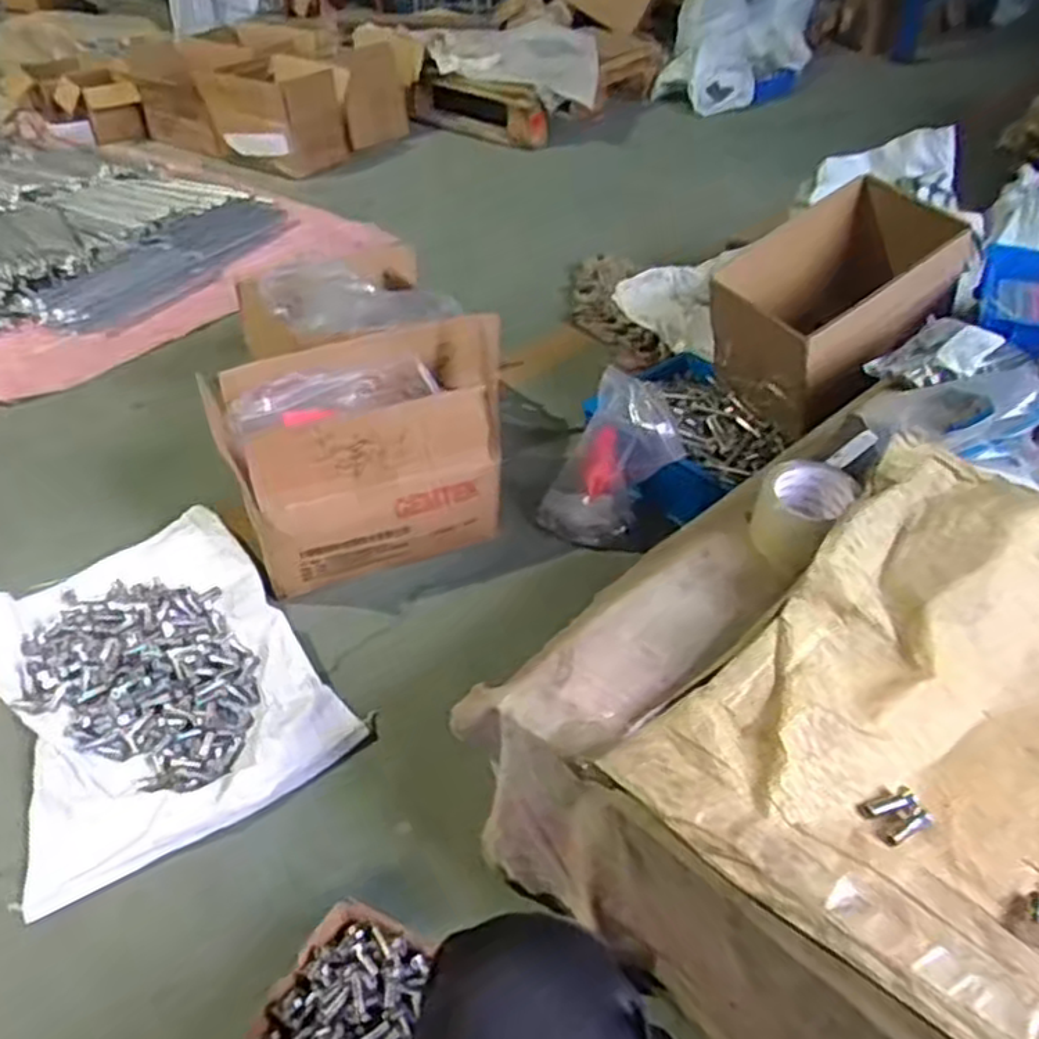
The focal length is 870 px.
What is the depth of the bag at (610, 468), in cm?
127.7
